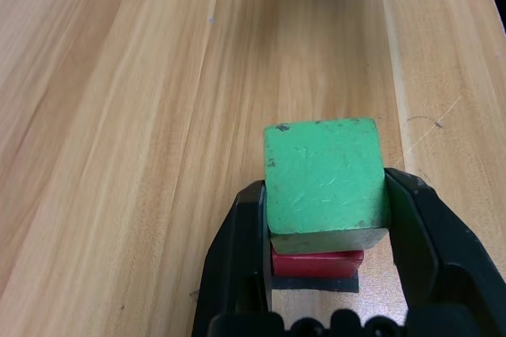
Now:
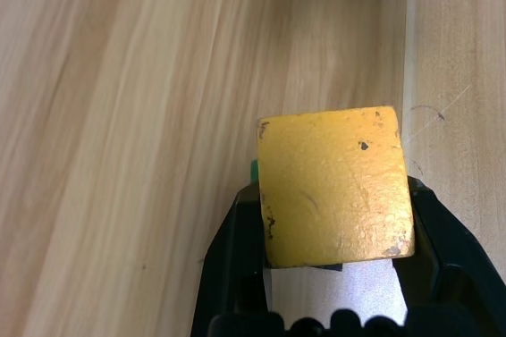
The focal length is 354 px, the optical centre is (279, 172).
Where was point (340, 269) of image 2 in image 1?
[357, 290]
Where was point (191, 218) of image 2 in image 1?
[181, 245]
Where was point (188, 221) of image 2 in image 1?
[177, 249]
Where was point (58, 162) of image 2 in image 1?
[27, 194]
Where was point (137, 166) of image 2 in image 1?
[118, 193]
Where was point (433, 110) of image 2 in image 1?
[429, 120]
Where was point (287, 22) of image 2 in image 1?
[274, 50]
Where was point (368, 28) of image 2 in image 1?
[354, 52]
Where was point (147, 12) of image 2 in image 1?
[133, 47]
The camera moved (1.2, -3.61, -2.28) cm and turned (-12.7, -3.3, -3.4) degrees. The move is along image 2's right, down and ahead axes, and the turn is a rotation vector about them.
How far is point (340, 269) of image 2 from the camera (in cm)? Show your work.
In image 1: (357, 290)
Lens distortion: small
Without the rotation = (357, 290) rotated by (12.7, 3.3, 3.4) degrees = (370, 213)
Shift in y = 213 − 269 = -56 px
Pixels from centre = 213 − 172 = 41 px
Depth = (focal length × move down − pixels from centre × move ahead) / shift = (354 × (-3.61) − 41 × (-2.28)) / (-56) = (-1277.94 − (-93.48)) / (-56) = -1184.46 / (-56) = 21.2 cm
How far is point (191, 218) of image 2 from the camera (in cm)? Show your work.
In image 1: (181, 245)
Lens distortion: small
Without the rotation = (181, 245) rotated by (12.7, 3.3, 3.4) degrees = (203, 160)
Shift in y = 160 − 218 = -58 px
Pixels from centre = 160 − 172 = -12 px
Depth = (focal length × move down − pixels from centre × move ahead) / shift = (354 × (-3.61) − (-12) × (-2.28)) / (-58) = (-1277.94 − 27.36) / (-58) = -1305.3 / (-58) = 22.5 cm
